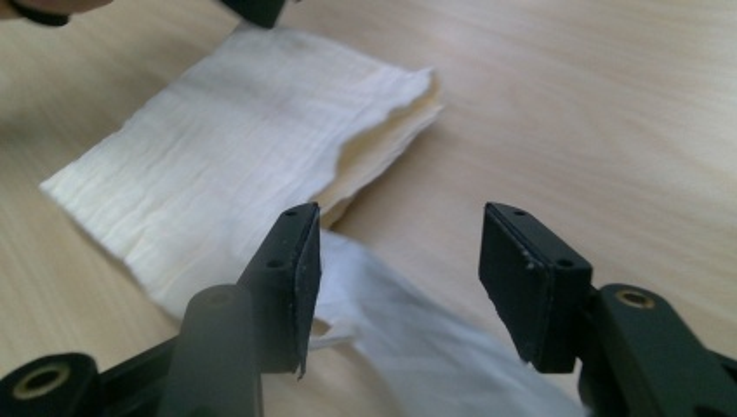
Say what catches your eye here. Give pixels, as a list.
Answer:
- cloth [235, 164]

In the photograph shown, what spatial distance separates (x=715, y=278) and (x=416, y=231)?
10.4cm

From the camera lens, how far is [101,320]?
0.158 m

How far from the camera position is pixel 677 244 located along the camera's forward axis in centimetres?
13.7

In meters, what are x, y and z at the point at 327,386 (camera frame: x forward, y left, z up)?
(0.129, 0.014, -0.061)

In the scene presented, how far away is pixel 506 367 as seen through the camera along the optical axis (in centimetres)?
12.3

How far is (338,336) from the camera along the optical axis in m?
0.138

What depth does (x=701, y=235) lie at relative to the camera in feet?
0.451

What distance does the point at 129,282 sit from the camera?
0.165 m

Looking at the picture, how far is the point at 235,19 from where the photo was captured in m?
0.274

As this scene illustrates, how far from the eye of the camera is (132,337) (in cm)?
15.0

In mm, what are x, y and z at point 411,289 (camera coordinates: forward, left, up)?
(143, -16, -31)

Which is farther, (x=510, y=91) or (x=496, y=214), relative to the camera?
(x=510, y=91)

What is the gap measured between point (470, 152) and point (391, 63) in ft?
0.262

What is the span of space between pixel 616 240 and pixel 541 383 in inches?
2.44

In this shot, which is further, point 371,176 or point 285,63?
point 285,63

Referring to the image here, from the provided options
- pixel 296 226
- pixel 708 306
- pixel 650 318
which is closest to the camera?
pixel 650 318

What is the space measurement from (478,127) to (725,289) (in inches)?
4.29
